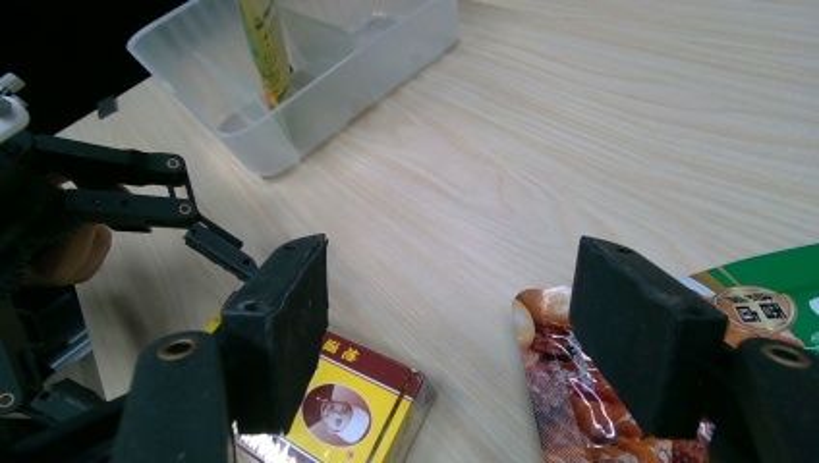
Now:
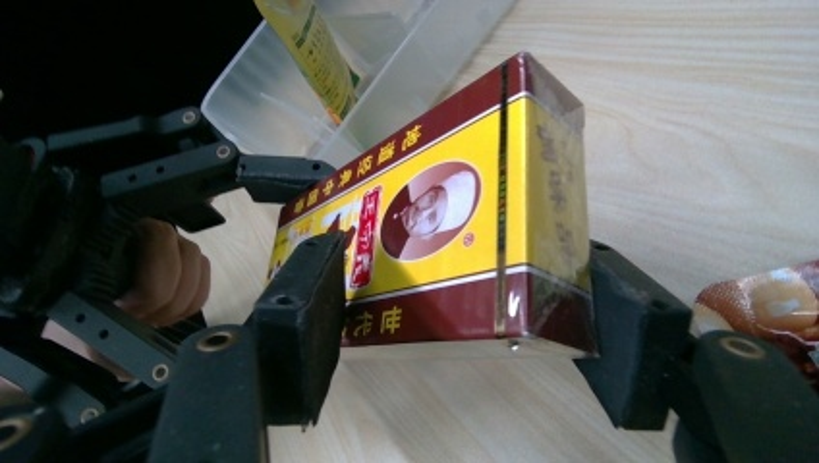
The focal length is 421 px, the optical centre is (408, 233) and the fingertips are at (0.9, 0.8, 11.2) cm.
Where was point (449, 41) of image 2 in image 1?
[383, 69]
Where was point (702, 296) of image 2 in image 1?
[519, 296]
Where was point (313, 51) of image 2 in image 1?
[268, 36]
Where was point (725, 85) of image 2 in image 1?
[565, 165]
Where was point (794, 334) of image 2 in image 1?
[563, 325]
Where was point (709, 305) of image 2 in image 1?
[523, 302]
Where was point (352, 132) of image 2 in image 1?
[284, 117]
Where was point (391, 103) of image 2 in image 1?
[322, 104]
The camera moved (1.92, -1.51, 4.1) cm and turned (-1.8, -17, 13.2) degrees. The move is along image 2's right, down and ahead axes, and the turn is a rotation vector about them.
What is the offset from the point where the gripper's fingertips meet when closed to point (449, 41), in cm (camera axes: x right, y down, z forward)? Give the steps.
Match in image 1: (383, 69)
Lens distortion: small
Corrected for the turn = (383, 69) rotated by (1.8, 17, -13.2) degrees = (469, 47)
Shift in x = 469 - 449 = 20 px
Pixels from centre = 469 - 408 = 61 px
Depth = (focal length × move right - pixels from centre × move ahead) / shift = (421 × 1.92 - 61 × 4.1) / 20 = (808.32 - 250.1) / 20 = 558.22 / 20 = 27.9 cm
Right of the camera = (x - centre x) × depth / focal length = (449 - 408) × 27.9 / 421 = 2.7 cm
Down from the camera = (y - centre y) × depth / focal length = (41 - 233) × 27.9 / 421 = -12.7 cm
From the fingertips = (right, down, depth) - fingertips = (2.7, -12.7, 27.9) - (0.9, 0.8, 11.2) = (1.8, -13.5, 16.7) cm
Between the fingers? no
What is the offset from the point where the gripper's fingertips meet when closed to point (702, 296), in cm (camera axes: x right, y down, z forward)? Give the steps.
Match in image 1: (519, 296)
Lens distortion: small
Corrected for the turn = (519, 296) rotated by (1.8, 17, -13.2) degrees = (679, 244)
Shift in y = 244 - 296 = -52 px
Pixels from centre = 244 - 233 = 11 px
Depth = (focal length × move down - pixels from centre × move ahead) / shift = (421 × (-1.51) - 11 × 4.1) / (-52) = (-635.71 - 45.1) / (-52) = -680.81 / (-52) = 13.1 cm
Right of the camera ≈ 9.3 cm
Down from the camera ≈ 2.0 cm
From the fingertips = (right, down, depth) - fingertips = (9.3, 2.0, 13.1) - (0.9, 0.8, 11.2) = (8.4, 1.2, 1.9) cm
Between the fingers? no
